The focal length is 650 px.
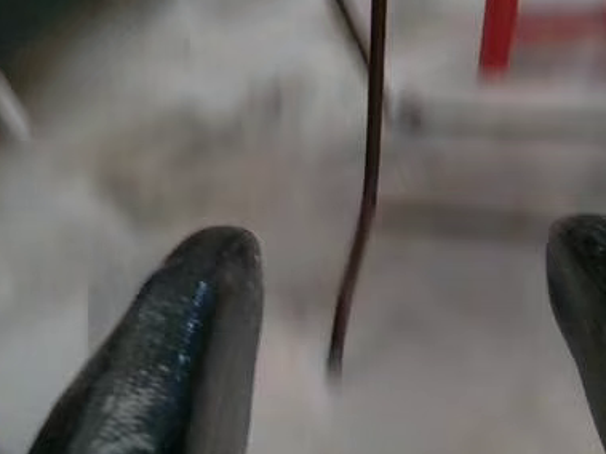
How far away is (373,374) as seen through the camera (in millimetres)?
905

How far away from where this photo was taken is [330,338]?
3.150 feet

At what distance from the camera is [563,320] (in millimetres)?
94

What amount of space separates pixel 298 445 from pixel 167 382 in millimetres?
852

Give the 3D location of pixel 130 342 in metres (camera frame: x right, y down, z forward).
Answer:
(-0.017, 0.012, 0.065)

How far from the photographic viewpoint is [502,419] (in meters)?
0.823

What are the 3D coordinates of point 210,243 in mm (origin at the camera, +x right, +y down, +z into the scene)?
(-11, 2, 81)

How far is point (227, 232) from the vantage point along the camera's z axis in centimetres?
9.3

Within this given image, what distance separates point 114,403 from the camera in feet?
0.191

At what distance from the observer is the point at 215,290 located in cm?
7.2

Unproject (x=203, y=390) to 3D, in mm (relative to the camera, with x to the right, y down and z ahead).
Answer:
(-9, 16, 62)

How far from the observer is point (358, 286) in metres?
1.017

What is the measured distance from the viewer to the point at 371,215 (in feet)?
2.984
